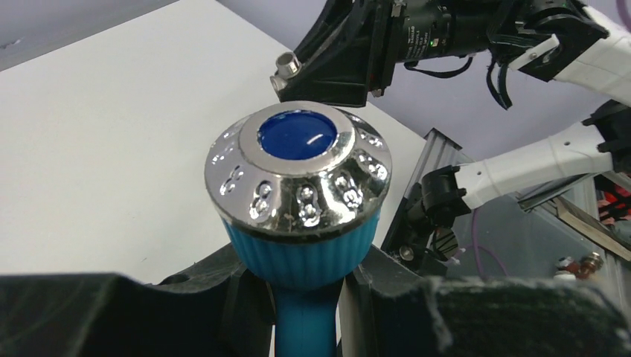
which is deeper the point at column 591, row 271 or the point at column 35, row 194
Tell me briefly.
The point at column 591, row 271.
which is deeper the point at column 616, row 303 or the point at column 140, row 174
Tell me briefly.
The point at column 616, row 303.
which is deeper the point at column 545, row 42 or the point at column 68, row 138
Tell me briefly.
The point at column 68, row 138.
